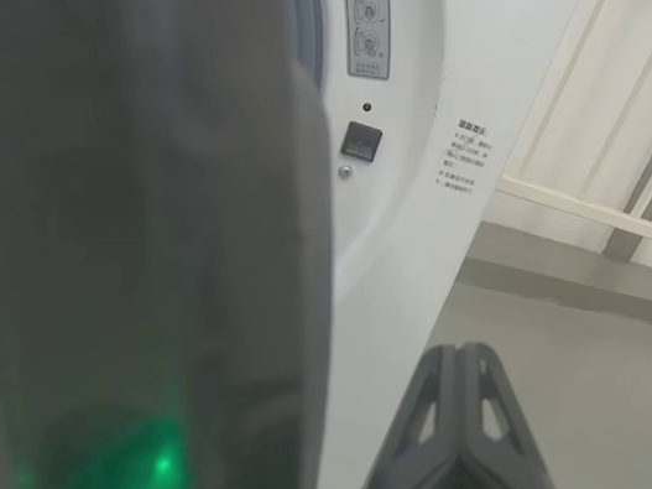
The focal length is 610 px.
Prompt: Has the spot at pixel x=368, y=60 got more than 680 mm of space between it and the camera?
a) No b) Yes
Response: a

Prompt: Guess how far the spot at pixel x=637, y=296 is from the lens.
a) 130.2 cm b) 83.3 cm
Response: a

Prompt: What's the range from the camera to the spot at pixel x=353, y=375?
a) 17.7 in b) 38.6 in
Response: a

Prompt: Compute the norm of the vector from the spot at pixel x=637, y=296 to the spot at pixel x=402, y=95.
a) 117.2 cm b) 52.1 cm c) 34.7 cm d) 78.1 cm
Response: a

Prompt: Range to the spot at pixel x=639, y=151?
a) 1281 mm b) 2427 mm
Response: a

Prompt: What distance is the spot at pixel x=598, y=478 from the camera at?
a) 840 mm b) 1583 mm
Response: a

